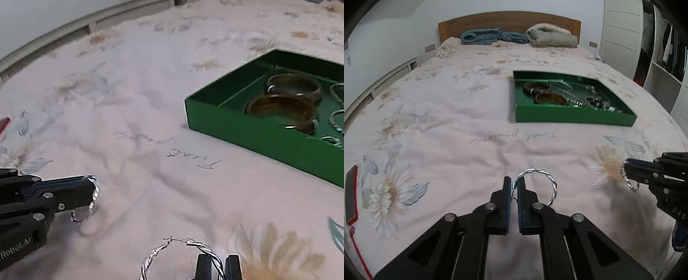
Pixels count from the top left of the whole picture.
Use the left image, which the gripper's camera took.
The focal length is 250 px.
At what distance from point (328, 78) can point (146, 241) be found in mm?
334

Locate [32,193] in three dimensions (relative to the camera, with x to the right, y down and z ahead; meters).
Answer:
(-0.100, 0.031, 0.155)

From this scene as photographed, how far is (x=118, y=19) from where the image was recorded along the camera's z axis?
1.534 m

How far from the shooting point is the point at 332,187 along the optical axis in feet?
0.527

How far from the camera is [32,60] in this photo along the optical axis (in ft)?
3.926

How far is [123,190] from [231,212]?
96mm

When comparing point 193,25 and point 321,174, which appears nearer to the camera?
point 321,174

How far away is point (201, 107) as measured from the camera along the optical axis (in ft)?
0.766

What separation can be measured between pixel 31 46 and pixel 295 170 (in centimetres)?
141.1

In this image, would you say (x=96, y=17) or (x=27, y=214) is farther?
(x=96, y=17)

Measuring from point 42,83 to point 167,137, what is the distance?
1.616 feet

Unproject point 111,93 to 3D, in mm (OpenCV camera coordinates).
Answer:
(-99, -78, 400)

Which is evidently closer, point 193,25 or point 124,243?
point 124,243

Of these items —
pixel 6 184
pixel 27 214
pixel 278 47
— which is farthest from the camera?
pixel 278 47

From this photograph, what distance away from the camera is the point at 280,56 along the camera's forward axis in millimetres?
360

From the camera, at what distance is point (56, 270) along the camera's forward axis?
160 mm

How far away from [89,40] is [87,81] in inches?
15.40

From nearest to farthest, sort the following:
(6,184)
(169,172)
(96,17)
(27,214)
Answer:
(27,214)
(6,184)
(169,172)
(96,17)

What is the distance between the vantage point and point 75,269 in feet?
0.517

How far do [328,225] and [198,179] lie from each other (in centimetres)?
10.6

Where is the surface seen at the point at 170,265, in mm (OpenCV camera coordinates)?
(-3, 78, 143)

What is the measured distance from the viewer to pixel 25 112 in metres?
0.473

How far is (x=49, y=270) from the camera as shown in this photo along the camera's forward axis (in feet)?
0.530
